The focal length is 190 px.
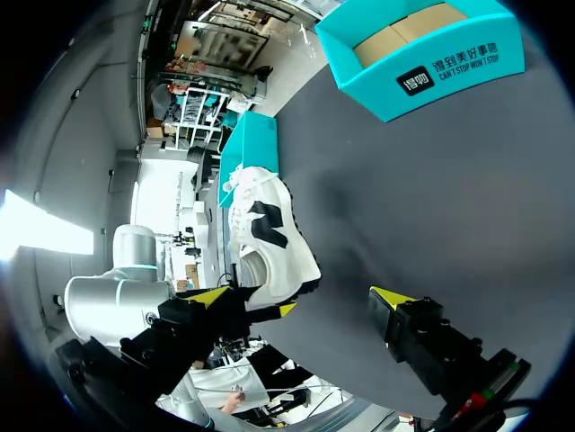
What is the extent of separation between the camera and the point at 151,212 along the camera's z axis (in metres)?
3.51

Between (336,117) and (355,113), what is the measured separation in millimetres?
64

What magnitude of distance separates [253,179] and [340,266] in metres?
0.27

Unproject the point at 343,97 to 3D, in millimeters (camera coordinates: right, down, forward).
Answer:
(109, -323, 408)

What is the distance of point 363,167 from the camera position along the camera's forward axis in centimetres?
37.2

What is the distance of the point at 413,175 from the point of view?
282 mm

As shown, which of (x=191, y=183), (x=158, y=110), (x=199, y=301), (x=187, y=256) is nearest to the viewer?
(x=199, y=301)

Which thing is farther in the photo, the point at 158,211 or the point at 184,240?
the point at 158,211

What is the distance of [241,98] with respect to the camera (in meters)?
2.74

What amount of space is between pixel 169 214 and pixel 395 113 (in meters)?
4.87

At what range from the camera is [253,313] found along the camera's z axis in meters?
0.26

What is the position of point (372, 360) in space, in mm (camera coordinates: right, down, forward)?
(158, 311, 316)

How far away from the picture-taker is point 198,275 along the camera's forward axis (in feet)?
13.04

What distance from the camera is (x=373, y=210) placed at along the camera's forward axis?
1.160ft

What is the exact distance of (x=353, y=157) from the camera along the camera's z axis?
0.39m

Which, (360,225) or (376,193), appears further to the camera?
(360,225)

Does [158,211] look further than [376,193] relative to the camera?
Yes

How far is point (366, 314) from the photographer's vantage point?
13.80 inches

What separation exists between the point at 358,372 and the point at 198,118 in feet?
14.42

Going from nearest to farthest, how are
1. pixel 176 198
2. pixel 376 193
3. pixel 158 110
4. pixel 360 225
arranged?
pixel 376 193, pixel 360 225, pixel 158 110, pixel 176 198

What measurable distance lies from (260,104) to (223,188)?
2874 millimetres

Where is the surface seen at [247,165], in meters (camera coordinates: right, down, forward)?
(-0.179, -0.185, 0.586)

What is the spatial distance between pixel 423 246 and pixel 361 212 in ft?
0.48
